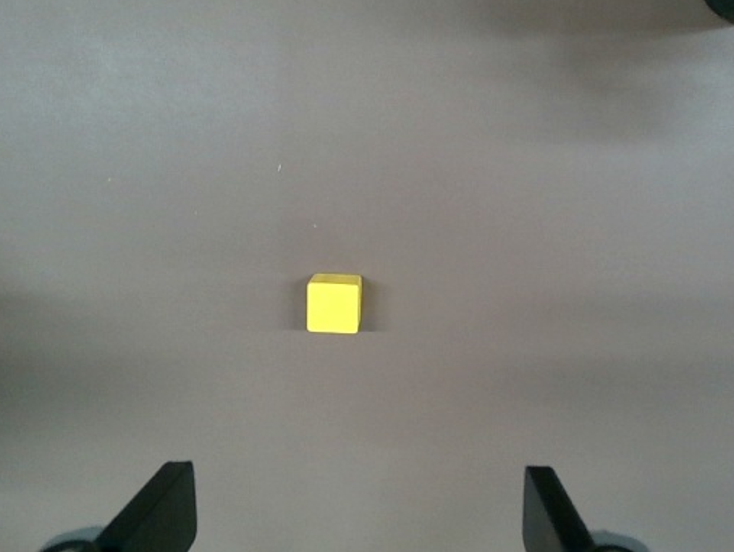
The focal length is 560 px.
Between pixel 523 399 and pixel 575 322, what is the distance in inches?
3.98

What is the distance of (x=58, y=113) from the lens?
0.569m

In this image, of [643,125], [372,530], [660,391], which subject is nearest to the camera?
[643,125]

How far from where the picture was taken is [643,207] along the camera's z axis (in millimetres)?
555

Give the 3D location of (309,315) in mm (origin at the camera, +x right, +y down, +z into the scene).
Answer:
(-55, 38, 547)

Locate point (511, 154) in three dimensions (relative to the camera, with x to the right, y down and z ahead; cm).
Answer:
(14.5, -12.2, 55.2)

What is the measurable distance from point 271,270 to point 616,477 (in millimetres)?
446

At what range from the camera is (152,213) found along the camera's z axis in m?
0.584

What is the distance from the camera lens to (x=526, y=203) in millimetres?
561

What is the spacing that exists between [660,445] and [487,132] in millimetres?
396

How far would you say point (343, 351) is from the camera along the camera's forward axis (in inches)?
23.71

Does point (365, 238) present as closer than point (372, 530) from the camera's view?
Yes

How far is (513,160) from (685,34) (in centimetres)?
20.3

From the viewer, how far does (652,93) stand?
533 millimetres

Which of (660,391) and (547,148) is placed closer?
(547,148)

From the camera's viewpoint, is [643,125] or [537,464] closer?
[643,125]

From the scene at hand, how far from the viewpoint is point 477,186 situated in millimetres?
560

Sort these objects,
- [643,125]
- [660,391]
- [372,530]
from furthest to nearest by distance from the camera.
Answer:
[372,530] > [660,391] > [643,125]

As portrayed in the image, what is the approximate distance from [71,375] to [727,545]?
0.768 meters

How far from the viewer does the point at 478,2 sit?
526mm

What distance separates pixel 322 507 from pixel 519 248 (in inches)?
14.40

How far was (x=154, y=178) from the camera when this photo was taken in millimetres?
577

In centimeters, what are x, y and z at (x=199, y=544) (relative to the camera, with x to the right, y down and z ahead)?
(-19.4, 31.1, 65.9)
